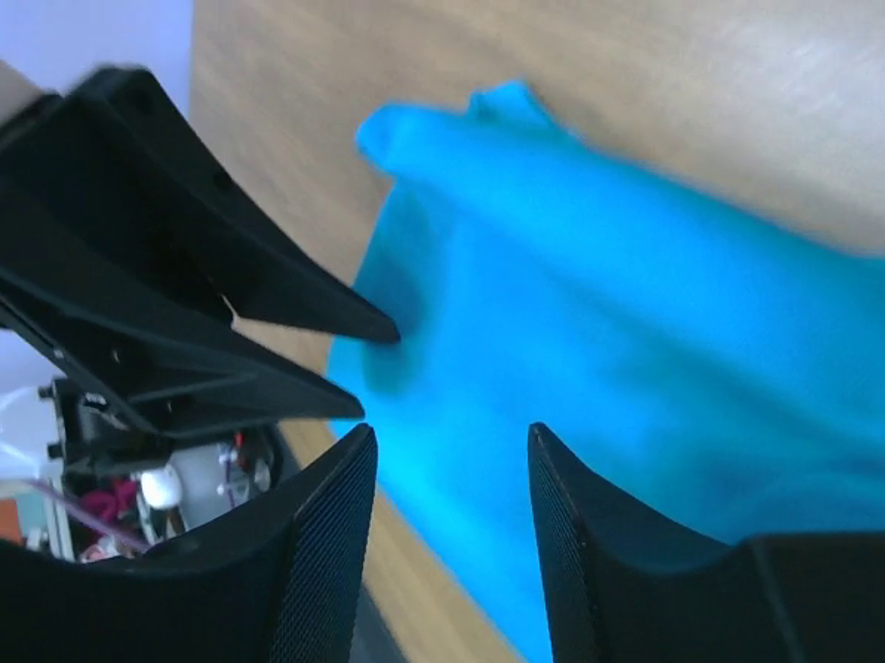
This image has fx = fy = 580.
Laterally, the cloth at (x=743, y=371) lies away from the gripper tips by seventy-three millimetres to the right.
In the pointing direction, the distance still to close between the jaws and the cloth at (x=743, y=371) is eight millimetres.
